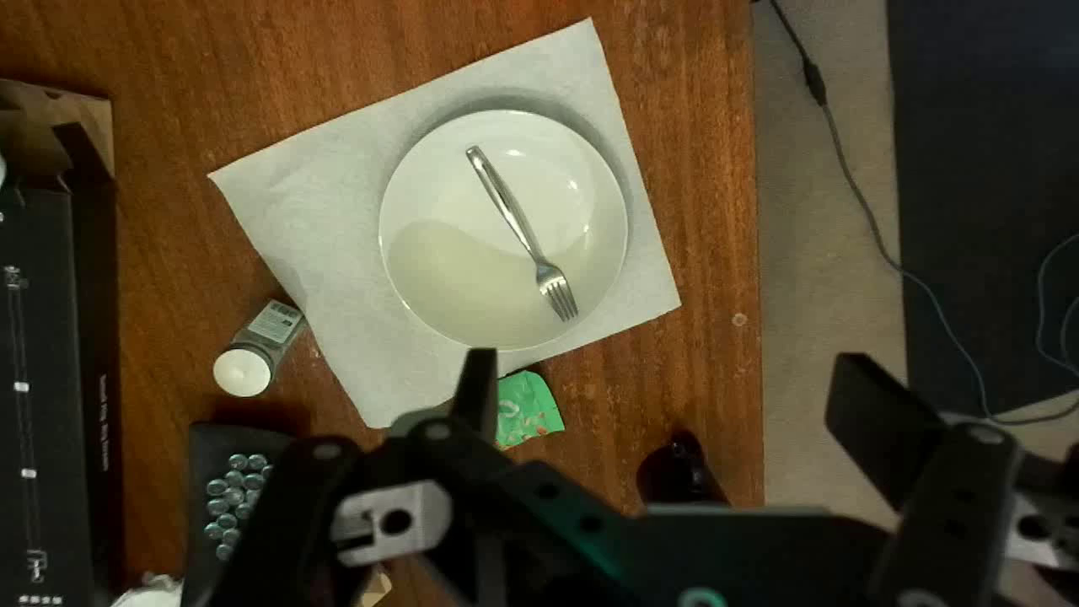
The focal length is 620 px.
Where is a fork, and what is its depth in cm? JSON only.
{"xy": [512, 210], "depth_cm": 55.6}
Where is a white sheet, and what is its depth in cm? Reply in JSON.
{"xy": [320, 236], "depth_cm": 55.0}
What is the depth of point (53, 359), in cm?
50.5
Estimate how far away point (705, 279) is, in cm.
61.2
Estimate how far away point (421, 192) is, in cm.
53.7
